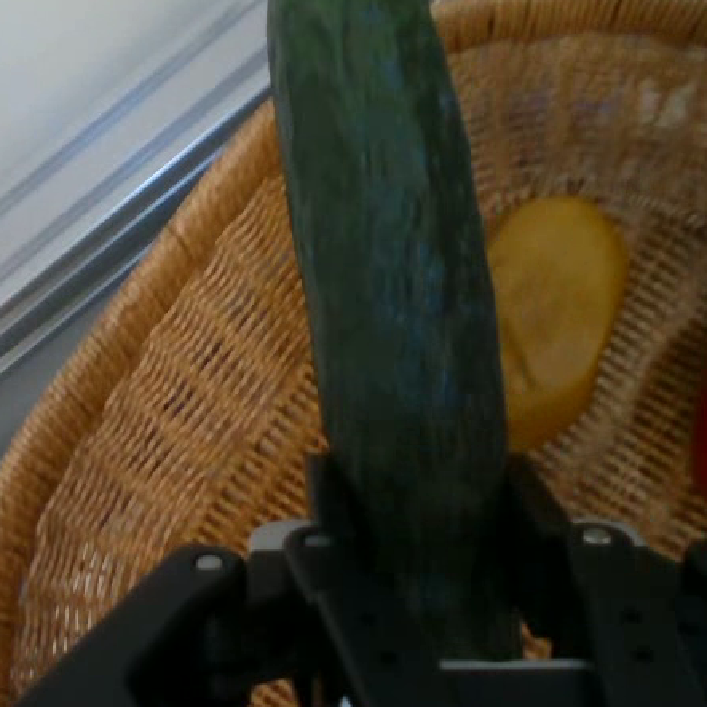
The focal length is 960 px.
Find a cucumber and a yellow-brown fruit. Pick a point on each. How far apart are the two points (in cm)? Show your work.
Cucumber: at (394, 280), depth ~ 14.9 cm
Yellow-brown fruit: at (560, 310), depth ~ 31.1 cm
Offset across the image ~ 7.9 cm
Depth offset = 31.1 - 14.9 = 16.2 cm
Distance = sqrt(offset across the image**2 + depth offset**2) = sqrt(7.9**2 + 16.2**2) = 18.0 cm
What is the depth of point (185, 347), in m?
0.373
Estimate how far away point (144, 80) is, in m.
0.500
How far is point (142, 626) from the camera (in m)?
0.119
